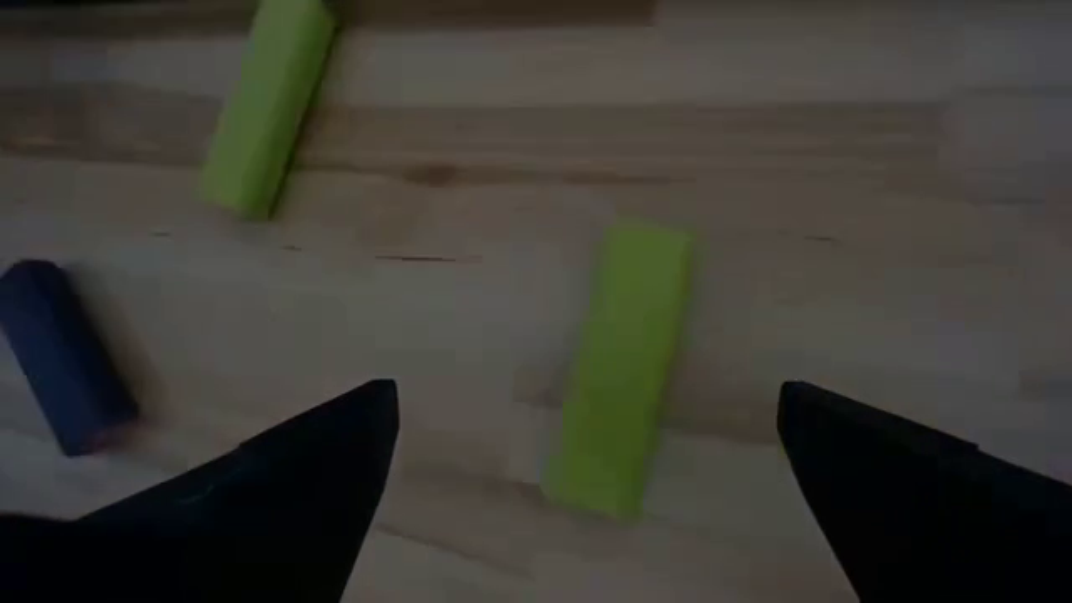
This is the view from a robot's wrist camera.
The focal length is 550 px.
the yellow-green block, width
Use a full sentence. The yellow-green block is roughly 0.025 metres across.
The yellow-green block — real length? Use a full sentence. The span of the yellow-green block along its longest direction is 0.075 metres.
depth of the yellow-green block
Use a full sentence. Along the camera's viewing axis, the yellow-green block is 0.140 metres out.
